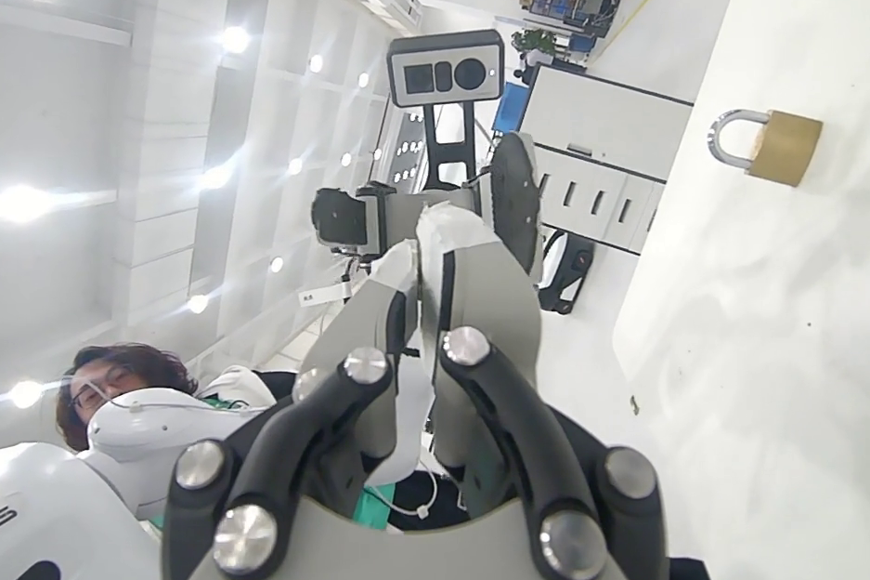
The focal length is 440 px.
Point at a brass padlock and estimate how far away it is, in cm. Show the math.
Position in the image: (784, 147)
Opposite edges: (754, 175), (770, 111)
Span in pixels = sqrt((770 - 754)^2 + (175 - 111)^2) = 66 px
True span: about 4.3 cm
Distance = focal length * true span / span in pixels = 440 * 4.3 / 66 = 28.7 cm
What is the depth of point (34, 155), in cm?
286.0
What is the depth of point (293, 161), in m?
5.50
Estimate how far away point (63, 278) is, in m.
3.35
